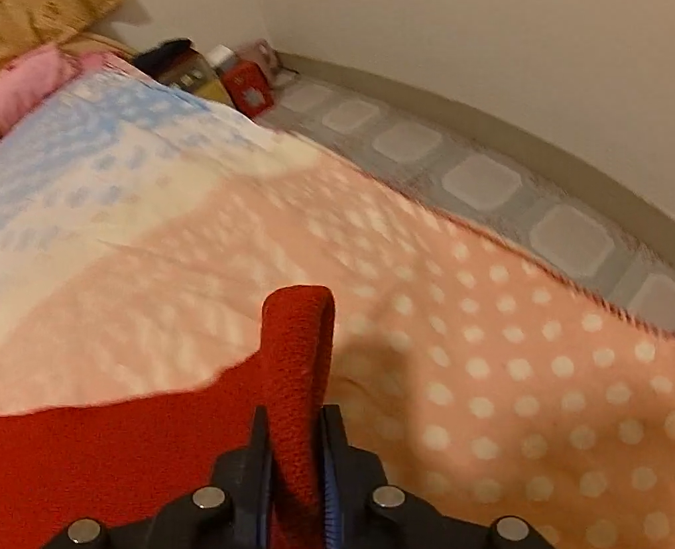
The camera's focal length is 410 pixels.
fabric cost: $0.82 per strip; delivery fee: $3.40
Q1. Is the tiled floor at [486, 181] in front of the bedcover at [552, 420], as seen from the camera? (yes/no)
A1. No.

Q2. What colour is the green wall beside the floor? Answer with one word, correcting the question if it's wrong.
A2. White

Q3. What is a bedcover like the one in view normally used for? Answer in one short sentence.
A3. It is used to cover a bed and keep it clean or warm.

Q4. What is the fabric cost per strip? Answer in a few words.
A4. $0.82 per strip

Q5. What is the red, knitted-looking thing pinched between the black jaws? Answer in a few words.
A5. A piece of red fabric

